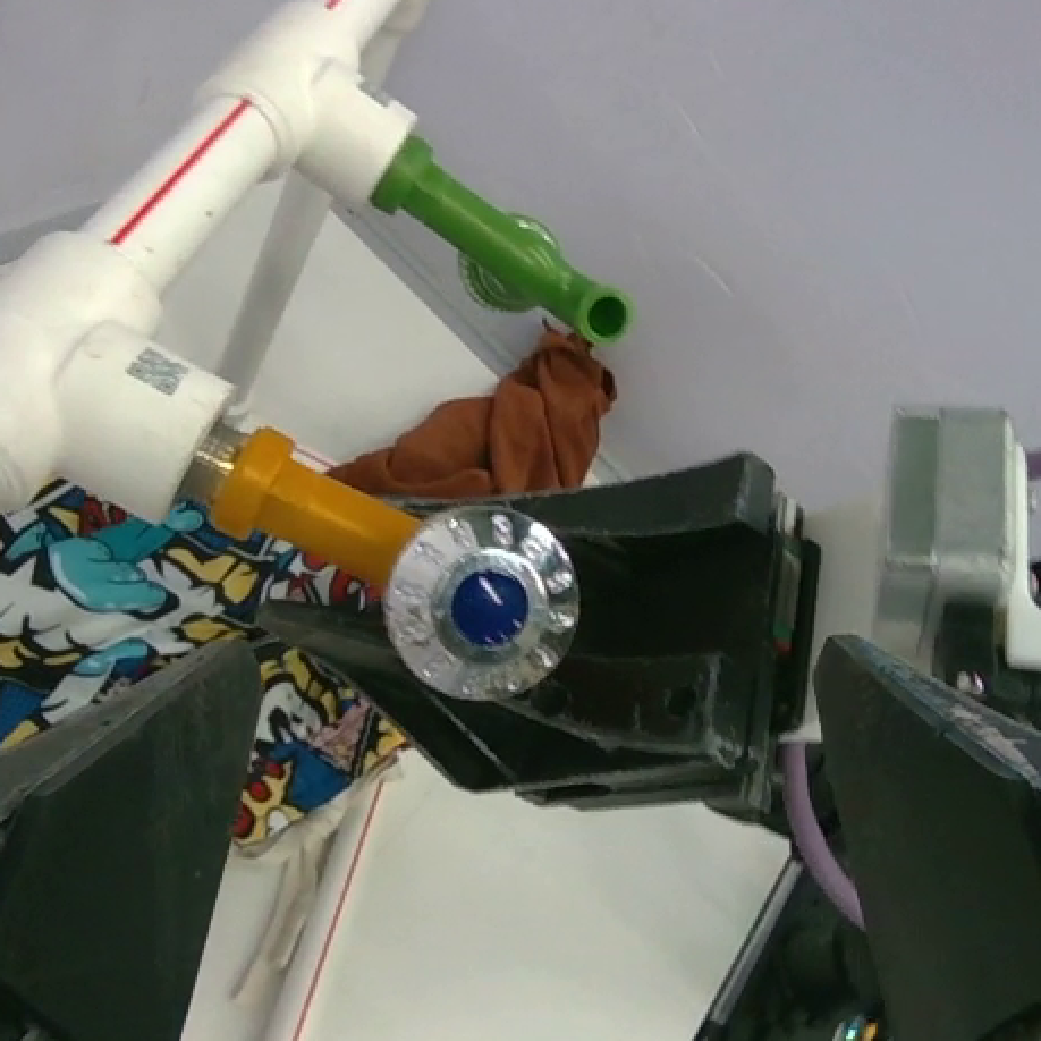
> If the blue cap at (x=488, y=608) were moved to exactly where the green faucet is, would it look smaller in the photo?
yes
> In a depth image where larger numbers mean farther from the camera, which would have the larger value, the green faucet or the blue cap at (x=488, y=608)?
the green faucet
> If y increases upward from the bottom of the image, is the y of the green faucet minus the y of the blue cap at (x=488, y=608) negative or positive?
positive
